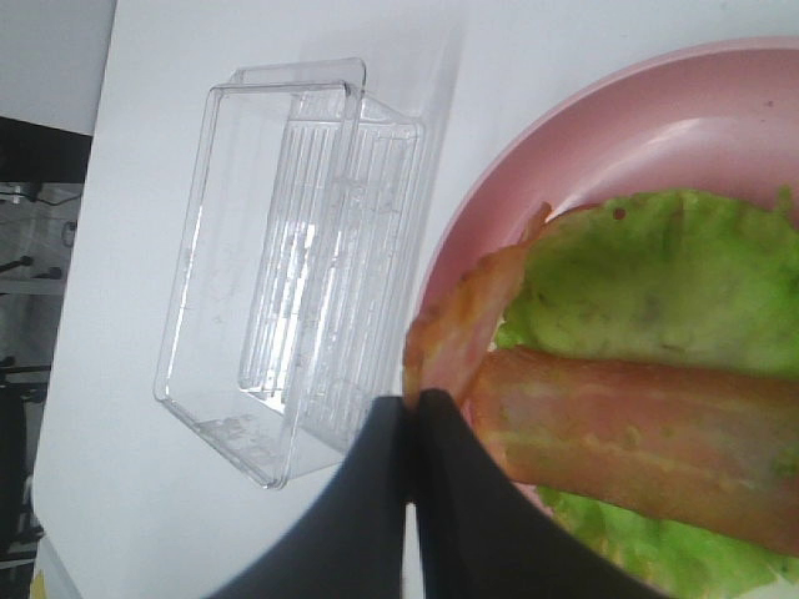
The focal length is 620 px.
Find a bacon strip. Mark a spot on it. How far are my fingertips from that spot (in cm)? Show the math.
Where the fingertips would meet: at (400, 438), depth: about 12.0 cm
Bacon strip: at (694, 446), depth: about 17.3 cm
Forward = object depth - fingertip depth = 17.3 - 12.0 = 5.3 cm
Right of the fingertips: about 8.1 cm
Down from the fingertips: about 1.5 cm
Distance = sqrt(forward^2 + right^2 + down^2) = sqrt(5.3^2 + 8.1^2 + 1.5^2) = 9.8 cm
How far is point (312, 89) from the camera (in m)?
0.296
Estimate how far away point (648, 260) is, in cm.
19.2
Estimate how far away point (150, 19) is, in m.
0.565
